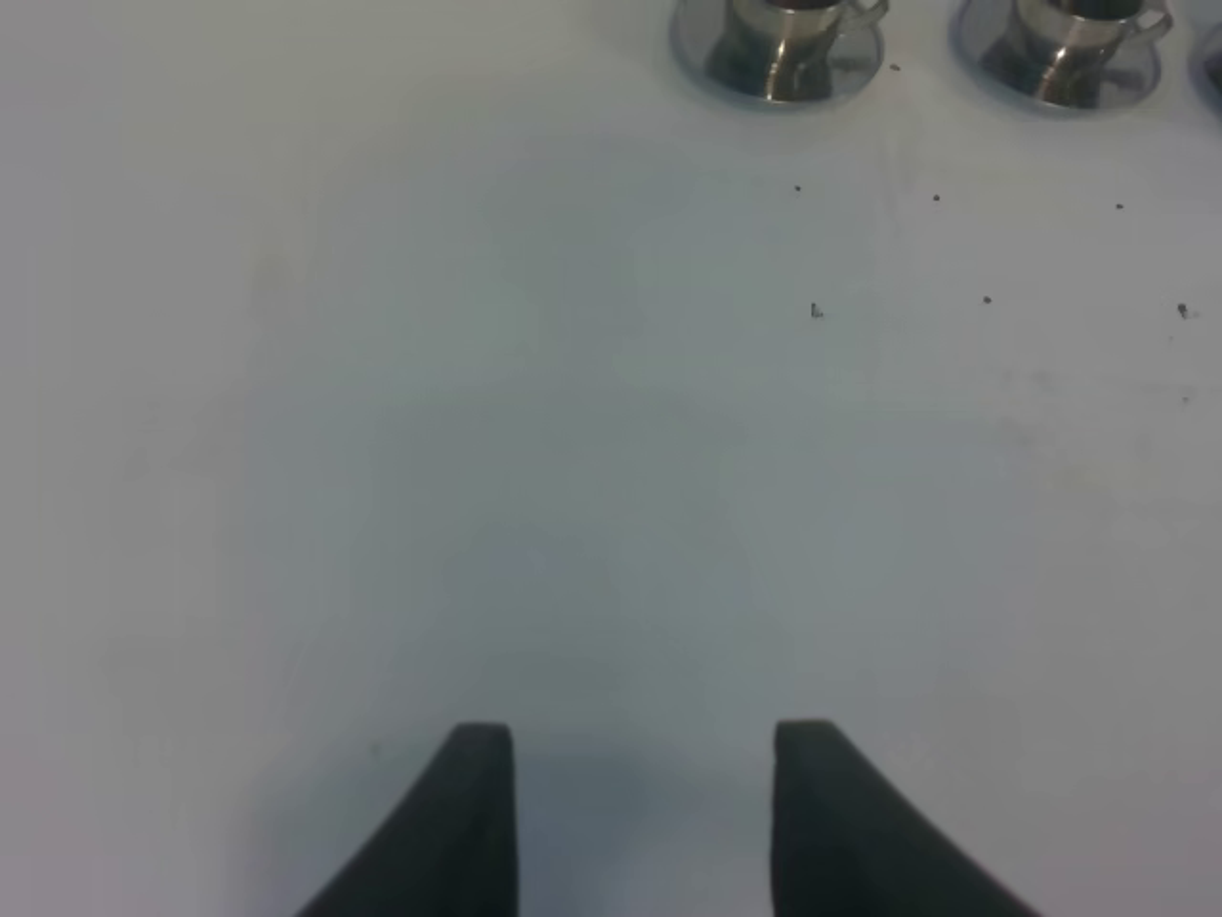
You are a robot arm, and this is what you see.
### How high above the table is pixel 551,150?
It's 0 millimetres up.

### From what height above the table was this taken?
The camera is at 319 millimetres.

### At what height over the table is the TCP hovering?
The drop is 199 millimetres.

